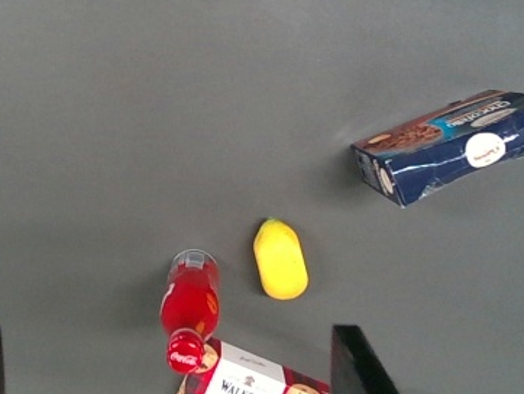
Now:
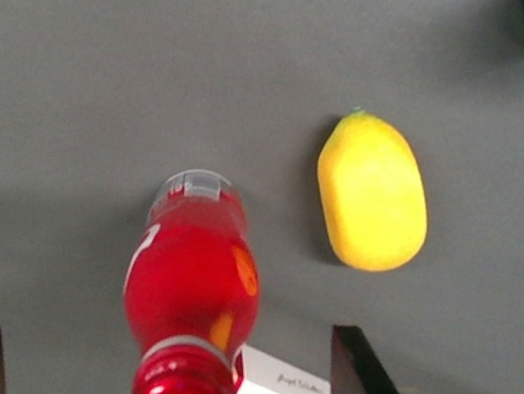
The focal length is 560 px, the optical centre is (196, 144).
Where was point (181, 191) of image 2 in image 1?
[184, 264]
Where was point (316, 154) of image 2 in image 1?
[252, 240]
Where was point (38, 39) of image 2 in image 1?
[107, 186]
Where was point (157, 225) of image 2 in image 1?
[173, 283]
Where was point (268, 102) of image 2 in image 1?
[227, 212]
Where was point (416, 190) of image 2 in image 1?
[298, 258]
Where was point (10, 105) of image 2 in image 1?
[94, 220]
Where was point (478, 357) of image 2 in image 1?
hidden
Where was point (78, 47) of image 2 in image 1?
[128, 189]
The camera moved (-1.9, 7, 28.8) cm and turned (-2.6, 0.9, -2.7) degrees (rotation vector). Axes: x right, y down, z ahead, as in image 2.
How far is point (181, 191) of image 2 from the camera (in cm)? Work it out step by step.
Same point in image 1: (184, 264)
Lens distortion: small
Without the rotation = (184, 264) rotated by (2.6, -0.9, 2.7) degrees = (170, 237)
Shift in y = 237 - 191 = 46 px
Pixels from centre = 237 - 144 = 93 px
Depth = (focal length * move down - pixels from centre * move ahead) / shift = (560 * 7 - 93 * 28.8) / 46 = (3920 - 2678.4) / 46 = 1241.6 / 46 = 27.0 cm
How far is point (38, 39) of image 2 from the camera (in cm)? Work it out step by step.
Same point in image 1: (107, 186)
Lens distortion: small
Without the rotation = (107, 186) rotated by (2.6, -0.9, 2.7) degrees = (97, 156)
Shift in y = 156 - 39 = 117 px
Pixels from centre = 156 - 144 = 12 px
Depth = (focal length * move down - pixels from centre * move ahead) / shift = (560 * 7 - 12 * 28.8) / 117 = (3920 - 345.6) / 117 = 3574.4 / 117 = 30.6 cm
